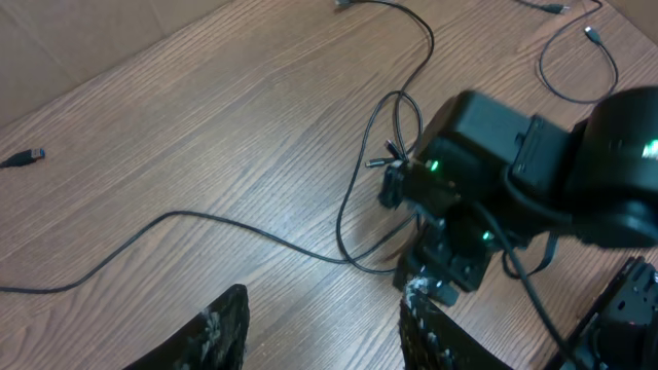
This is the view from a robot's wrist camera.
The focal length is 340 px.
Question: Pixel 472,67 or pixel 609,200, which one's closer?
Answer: pixel 609,200

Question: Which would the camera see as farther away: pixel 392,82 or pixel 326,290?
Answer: pixel 392,82

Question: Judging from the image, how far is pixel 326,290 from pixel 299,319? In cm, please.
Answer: 5.1 centimetres

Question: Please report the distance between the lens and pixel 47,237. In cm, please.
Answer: 43.1 centimetres

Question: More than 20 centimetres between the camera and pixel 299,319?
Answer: yes

